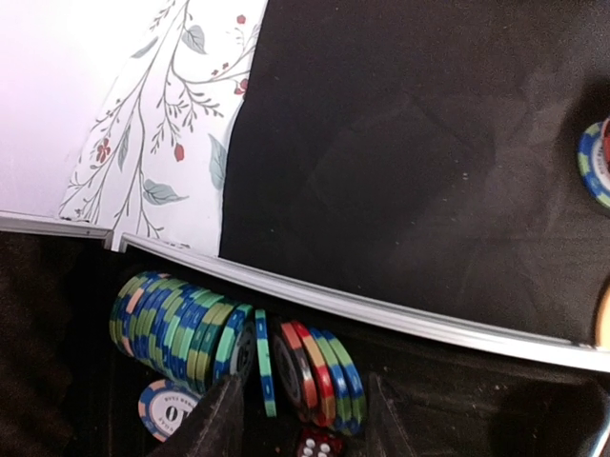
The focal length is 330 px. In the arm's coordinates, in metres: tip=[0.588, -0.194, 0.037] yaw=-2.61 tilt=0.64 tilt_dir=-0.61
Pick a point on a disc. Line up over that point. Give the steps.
Disc: at (164, 405)
Where the gripper would land: (303, 388)
Error right in the picture ~ -0.071 m
Error up in the picture ~ -0.027 m
Picture right, in the arm's axes = (cos(yaw), sin(yaw)) = (cos(-2.61), sin(-2.61)) = (-0.862, -0.507)
Picture up, in the arm's axes = (-sin(yaw), cos(yaw)) = (0.507, -0.862)
Move = error right * picture right + error up * picture up = -0.071 * (-0.862, -0.507) + (-0.027) * (0.507, -0.862) = (0.048, 0.059) m
New position = tip + move = (0.588, -0.194) + (0.048, 0.059) = (0.636, -0.135) m
Distance to move = sqrt(0.048**2 + 0.059**2) = 0.076 m
Lined up before the move (within 0.02 m)? 0.076 >= 0.02, so no
